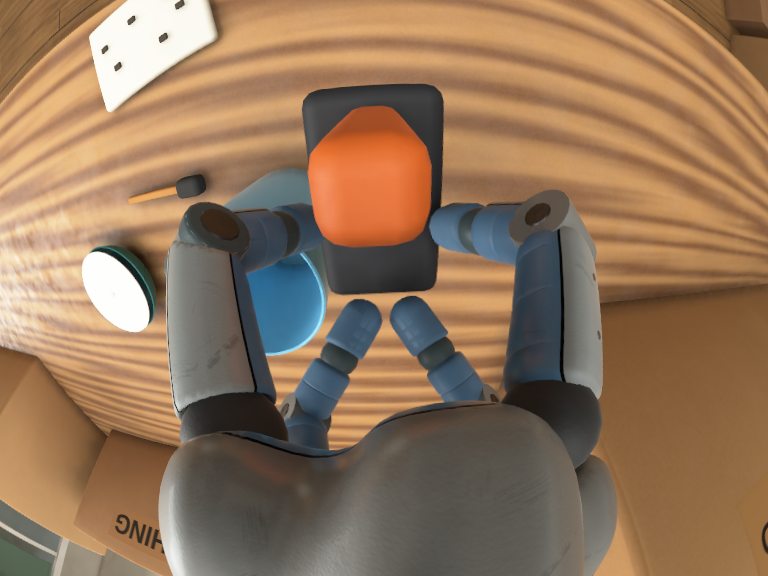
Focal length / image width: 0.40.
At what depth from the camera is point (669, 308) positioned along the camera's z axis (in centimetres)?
38.9

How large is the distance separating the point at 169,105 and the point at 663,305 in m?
0.815

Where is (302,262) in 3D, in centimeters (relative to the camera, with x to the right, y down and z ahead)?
(-9.9, -3.1, 36.0)

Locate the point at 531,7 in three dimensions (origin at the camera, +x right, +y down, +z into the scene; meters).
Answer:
(0.156, -0.296, 0.198)

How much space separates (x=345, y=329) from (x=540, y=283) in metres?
0.098

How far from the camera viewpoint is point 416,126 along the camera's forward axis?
11.4 cm

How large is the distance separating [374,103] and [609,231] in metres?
0.407

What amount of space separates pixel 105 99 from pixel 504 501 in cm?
47.3

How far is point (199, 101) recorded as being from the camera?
0.249m

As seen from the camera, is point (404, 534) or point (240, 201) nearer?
point (404, 534)

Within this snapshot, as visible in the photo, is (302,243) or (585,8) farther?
(585,8)

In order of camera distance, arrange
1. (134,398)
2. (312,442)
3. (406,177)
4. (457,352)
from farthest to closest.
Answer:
(134,398) → (457,352) → (312,442) → (406,177)

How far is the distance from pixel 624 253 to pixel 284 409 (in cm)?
49.6

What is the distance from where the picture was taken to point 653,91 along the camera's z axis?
22.9cm

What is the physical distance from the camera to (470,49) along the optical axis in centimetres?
23.4

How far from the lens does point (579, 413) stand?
1.66 inches

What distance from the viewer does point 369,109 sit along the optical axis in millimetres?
88

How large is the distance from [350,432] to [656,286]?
0.687m

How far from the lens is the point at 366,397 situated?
1.737ft

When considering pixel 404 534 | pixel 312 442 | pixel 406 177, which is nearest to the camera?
pixel 404 534

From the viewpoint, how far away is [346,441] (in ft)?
2.066

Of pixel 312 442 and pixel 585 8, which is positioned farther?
pixel 585 8

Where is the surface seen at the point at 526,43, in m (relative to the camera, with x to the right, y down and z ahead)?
(0.150, -0.258, 0.224)
